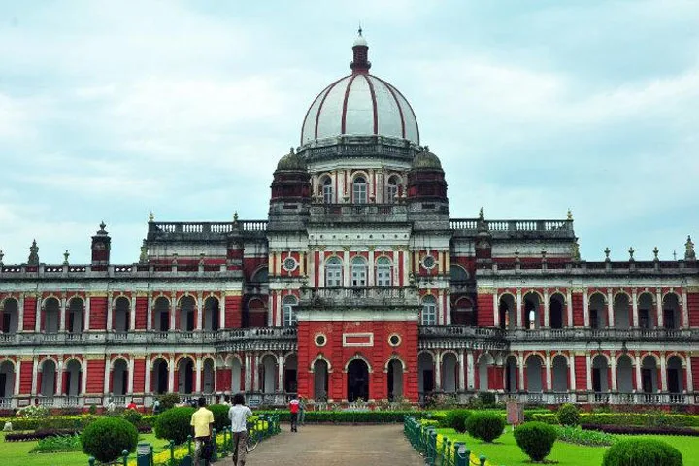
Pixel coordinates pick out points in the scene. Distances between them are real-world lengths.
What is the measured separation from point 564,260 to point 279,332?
23986 millimetres

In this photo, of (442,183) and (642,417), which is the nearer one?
(642,417)

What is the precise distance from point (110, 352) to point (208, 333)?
7.40 metres

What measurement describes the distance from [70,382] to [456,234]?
1241 inches

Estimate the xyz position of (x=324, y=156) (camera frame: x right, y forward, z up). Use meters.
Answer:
(-2.03, 77.38, 6.25)

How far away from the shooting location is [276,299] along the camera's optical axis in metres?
69.4

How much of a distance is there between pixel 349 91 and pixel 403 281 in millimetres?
19805

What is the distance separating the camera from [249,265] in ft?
239

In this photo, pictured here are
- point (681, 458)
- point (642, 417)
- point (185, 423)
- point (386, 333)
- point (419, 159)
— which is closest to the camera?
point (681, 458)

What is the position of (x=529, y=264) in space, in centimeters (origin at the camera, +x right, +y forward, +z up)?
(1354, 7094, -237)

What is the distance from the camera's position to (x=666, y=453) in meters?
20.0

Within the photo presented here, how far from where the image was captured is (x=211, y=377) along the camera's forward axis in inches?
2781

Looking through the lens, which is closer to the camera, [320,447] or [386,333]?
[320,447]

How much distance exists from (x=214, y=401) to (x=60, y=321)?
13843 mm

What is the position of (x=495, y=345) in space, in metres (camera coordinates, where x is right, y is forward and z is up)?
(10.32, 66.62, -7.92)

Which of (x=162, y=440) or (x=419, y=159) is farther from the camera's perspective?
(x=419, y=159)

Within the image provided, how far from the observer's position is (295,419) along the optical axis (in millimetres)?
44438

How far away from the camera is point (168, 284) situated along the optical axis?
71062 mm

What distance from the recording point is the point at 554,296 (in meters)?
71.1

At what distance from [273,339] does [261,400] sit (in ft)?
14.8

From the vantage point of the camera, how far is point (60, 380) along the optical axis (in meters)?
69.0

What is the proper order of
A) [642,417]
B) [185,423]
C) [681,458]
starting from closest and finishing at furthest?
1. [681,458]
2. [185,423]
3. [642,417]

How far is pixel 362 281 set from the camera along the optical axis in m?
68.4
